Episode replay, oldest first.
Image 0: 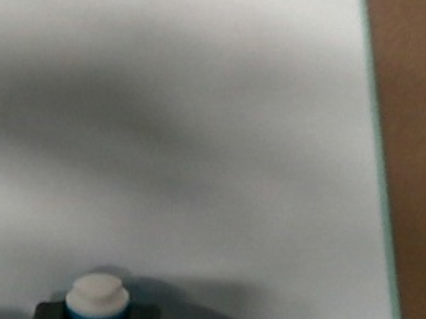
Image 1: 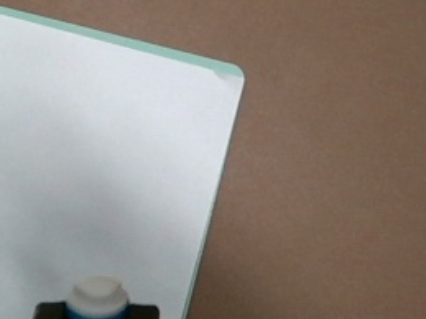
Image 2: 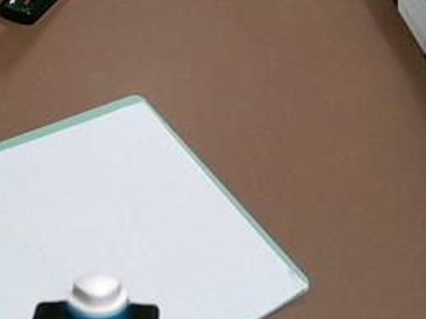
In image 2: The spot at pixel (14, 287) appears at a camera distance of 402 millimetres.
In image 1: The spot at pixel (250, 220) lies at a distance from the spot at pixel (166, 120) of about 77 millimetres.
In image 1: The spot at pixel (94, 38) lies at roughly 370 millimetres from the camera.
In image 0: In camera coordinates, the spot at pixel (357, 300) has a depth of 181 millimetres.
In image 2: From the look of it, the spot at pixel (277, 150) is 534 millimetres from the camera.
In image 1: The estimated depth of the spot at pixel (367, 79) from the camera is 390 millimetres.
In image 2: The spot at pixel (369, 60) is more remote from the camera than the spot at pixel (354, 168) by 112 millimetres.
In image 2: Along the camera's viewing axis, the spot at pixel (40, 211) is 447 millimetres out.
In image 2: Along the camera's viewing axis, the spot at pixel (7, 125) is 502 millimetres out.
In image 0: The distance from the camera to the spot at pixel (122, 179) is 164 millimetres.
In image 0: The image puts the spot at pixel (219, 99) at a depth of 163 millimetres.
